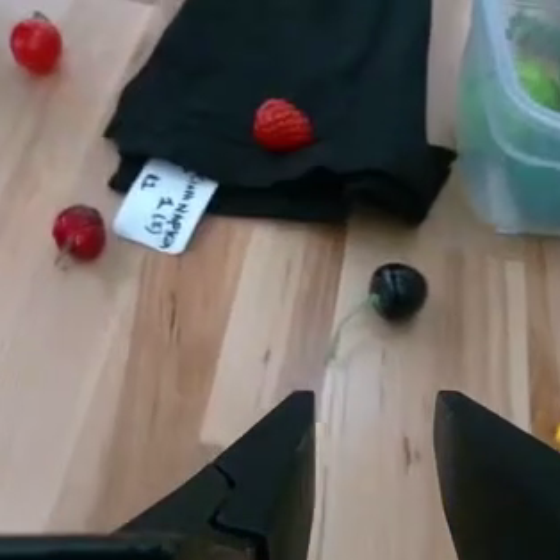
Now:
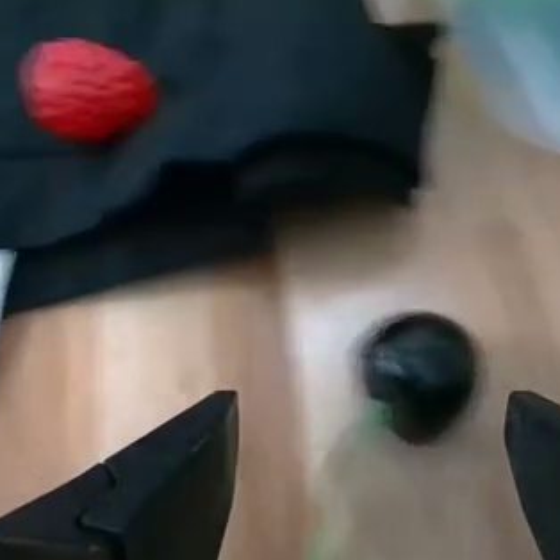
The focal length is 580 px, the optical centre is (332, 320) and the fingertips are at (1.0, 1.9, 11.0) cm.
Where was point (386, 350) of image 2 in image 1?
[387, 271]
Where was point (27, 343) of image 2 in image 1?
[213, 229]
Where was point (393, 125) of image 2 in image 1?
[421, 186]
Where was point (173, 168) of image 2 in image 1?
[319, 170]
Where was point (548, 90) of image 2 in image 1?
[498, 196]
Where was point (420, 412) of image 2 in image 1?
[393, 306]
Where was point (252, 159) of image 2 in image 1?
[356, 177]
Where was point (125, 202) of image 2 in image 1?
[287, 179]
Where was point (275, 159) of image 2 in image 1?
[367, 180]
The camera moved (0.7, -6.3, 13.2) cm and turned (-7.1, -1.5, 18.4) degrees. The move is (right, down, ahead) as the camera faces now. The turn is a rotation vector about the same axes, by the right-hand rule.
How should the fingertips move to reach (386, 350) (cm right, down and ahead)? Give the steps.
Same point in image 1: (387, 271)
Lens distortion: small
Corrected for the turn = (387, 271) rotated by (7.1, 1.5, -18.4) degrees = (373, 181)
Disparity in y = 181 - 350 = -169 px
Pixels from centre = 181 - 320 = -139 px
Depth = (focal length * move down - pixels from centre * move ahead) / disparity = (580 * (-6.3) - (-139) * 13.2) / (-169) = (-3654 - (-1834.8)) / (-169) = -1819.2 / (-169) = 10.8 cm
Right of the camera = (x - centre x) * depth / focal length = (386 - 332) * 10.8 / 580 = 1.0 cm
Down from the camera = (y - centre y) * depth / focal length = (350 - 320) * 10.8 / 580 = 0.6 cm
From the fingertips = (right, down, depth) - fingertips = (1.0, 0.6, 10.8) - (1.0, 1.9, 11.0) = (0.0, -1.3, -0.2) cm
Would the fingertips close on that exact spot? maybe
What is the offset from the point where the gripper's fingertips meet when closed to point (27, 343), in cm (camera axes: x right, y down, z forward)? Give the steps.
Same point in image 1: (213, 229)
Lens distortion: small
Corrected for the turn = (213, 229) rotated by (7.1, 1.5, -18.4) degrees = (191, 197)
Disparity in x = 191 - 27 = 164 px
Pixels from centre = 191 - 332 = -141 px
Depth = (focal length * move right - pixels from centre * move ahead) / disparity = (580 * 0.7 - (-141) * 13.2) / 164 = (406 - (-1861.2)) / 164 = 2267.2 / 164 = 13.8 cm
Right of the camera = (x - centre x) * depth / focal length = (27 - 332) * 13.8 / 580 = -7.3 cm
Down from the camera = (y - centre y) * depth / focal length = (343 - 320) * 13.8 / 580 = 0.5 cm
From the fingertips = (right, down, depth) - fingertips = (-7.3, 0.5, 13.8) - (1.0, 1.9, 11.0) = (-8.3, -1.4, 2.8) cm
Would the fingertips close on that exact spot? no
